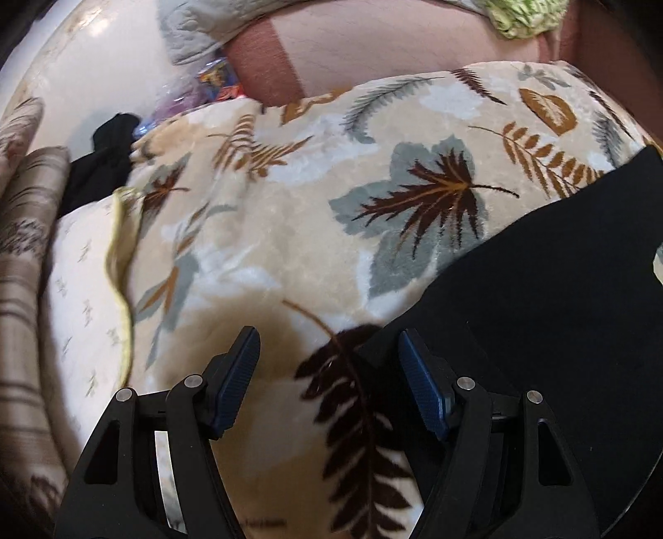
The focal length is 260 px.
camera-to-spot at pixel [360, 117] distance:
10.3 inches
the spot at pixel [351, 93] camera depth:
12.3 inches
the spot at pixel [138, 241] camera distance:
10.1 inches
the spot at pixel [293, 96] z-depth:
14.1 inches
